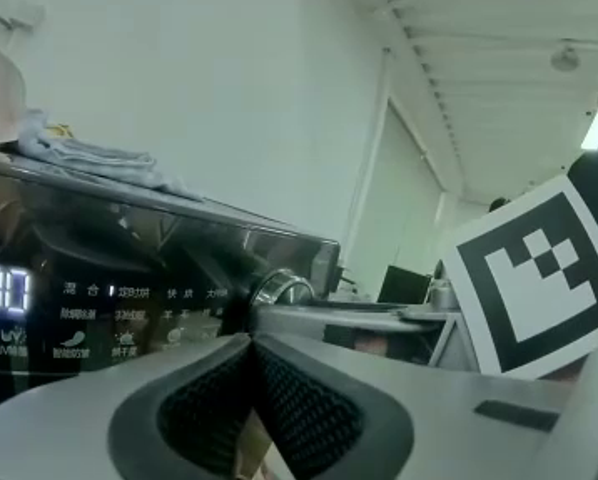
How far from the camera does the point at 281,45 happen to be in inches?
39.43

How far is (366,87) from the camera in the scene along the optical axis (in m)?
1.66

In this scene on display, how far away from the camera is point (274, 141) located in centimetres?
113.9

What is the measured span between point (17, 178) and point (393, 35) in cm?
242.7

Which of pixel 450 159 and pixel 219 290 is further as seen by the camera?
pixel 450 159

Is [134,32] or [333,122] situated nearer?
[134,32]

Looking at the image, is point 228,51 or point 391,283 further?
point 391,283

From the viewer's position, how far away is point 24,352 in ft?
0.22

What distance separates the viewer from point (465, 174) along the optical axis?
453.2 centimetres

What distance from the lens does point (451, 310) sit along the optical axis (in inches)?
3.98

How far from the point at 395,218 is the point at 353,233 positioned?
1.26m

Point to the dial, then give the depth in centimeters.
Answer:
(284, 288), 17.9 centimeters

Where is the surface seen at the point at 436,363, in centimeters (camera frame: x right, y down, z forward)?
(5.8, 5.1, 9.8)

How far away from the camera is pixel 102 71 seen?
0.52m

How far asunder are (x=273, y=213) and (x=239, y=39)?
0.82 metres

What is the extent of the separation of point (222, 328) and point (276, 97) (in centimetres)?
116.1

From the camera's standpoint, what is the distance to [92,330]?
0.09 metres

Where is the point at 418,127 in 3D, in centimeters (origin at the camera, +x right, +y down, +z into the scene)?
(145.5, -128.0, 278.5)
